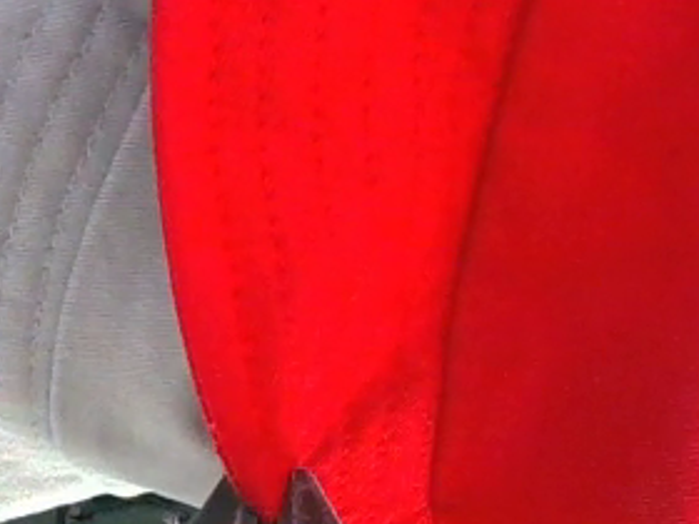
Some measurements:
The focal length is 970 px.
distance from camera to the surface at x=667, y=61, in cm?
Around 15.5 cm.
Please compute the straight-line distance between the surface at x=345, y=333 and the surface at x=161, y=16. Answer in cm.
Around 5.3 cm.
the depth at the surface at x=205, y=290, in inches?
Around 5.2 in.
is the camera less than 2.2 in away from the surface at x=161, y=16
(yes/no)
No.
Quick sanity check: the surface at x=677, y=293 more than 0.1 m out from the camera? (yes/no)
Yes.
